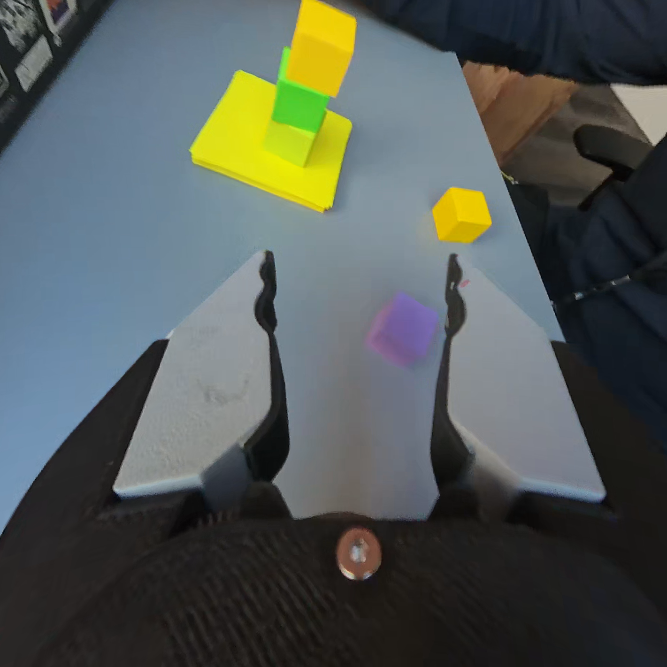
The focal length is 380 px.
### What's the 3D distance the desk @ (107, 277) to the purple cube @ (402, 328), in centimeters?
13.8

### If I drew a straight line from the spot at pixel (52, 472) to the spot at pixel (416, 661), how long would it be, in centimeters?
6.2

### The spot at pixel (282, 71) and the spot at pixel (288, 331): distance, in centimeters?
12.5

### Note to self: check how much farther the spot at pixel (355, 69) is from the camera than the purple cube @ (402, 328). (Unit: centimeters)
8.7

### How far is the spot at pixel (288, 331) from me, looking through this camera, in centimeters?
19.4

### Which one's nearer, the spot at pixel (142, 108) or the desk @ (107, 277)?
desk @ (107, 277)

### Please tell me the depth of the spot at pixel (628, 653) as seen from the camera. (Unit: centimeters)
4.4

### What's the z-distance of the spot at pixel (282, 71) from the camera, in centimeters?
16.8

